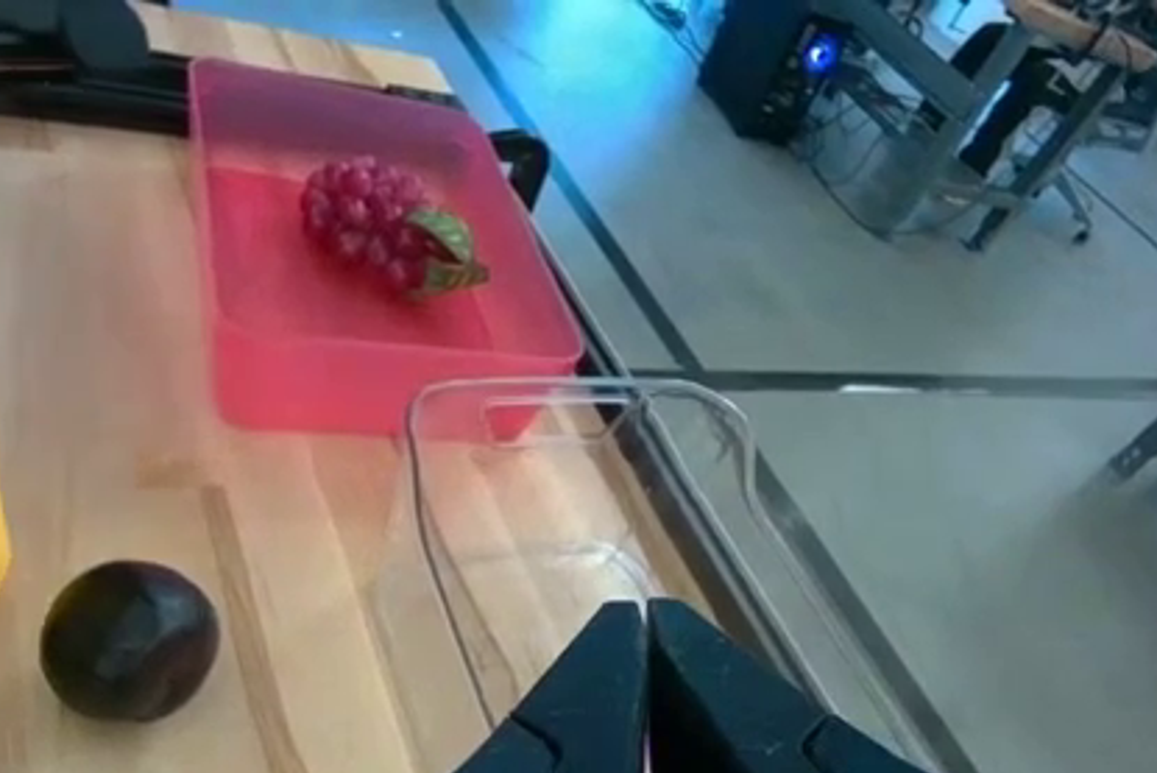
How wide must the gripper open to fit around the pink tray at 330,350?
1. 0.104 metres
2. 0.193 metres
2. 0.193 metres
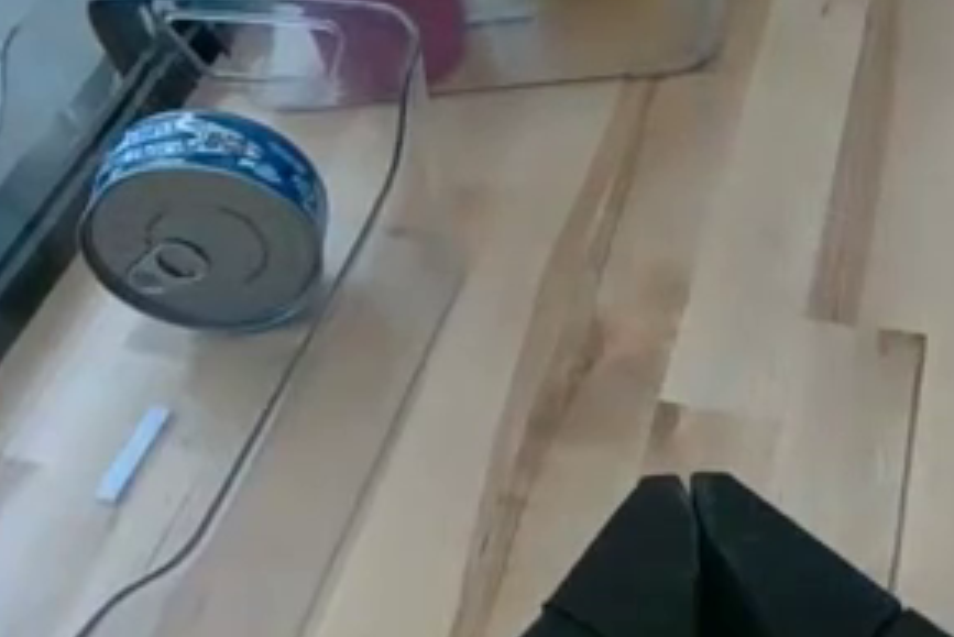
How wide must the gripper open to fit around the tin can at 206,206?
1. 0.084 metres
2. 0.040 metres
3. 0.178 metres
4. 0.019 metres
1. 0.084 metres
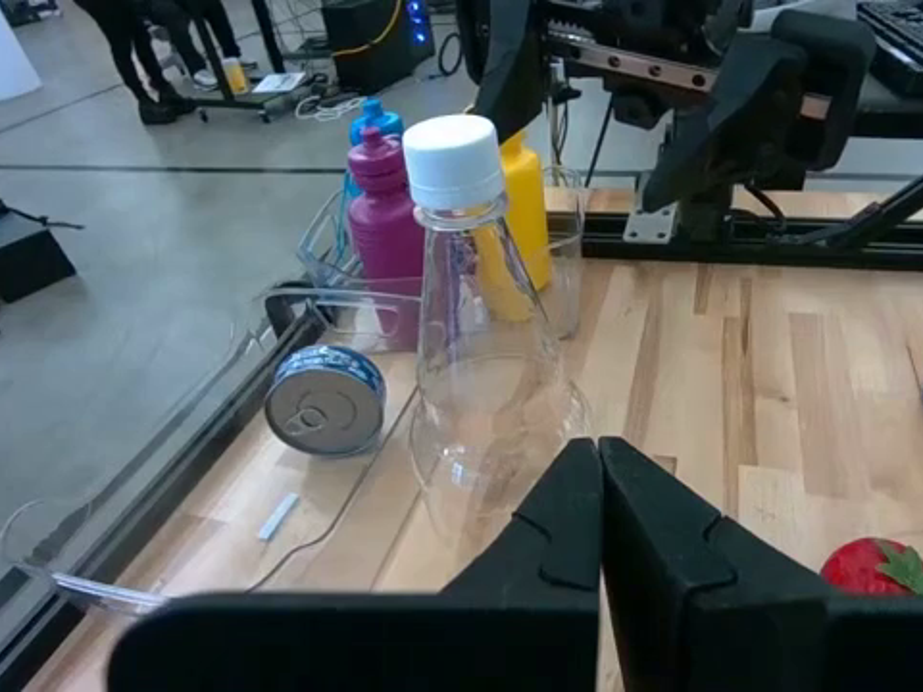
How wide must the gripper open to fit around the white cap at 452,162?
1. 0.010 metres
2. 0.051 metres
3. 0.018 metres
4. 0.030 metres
4. 0.030 metres
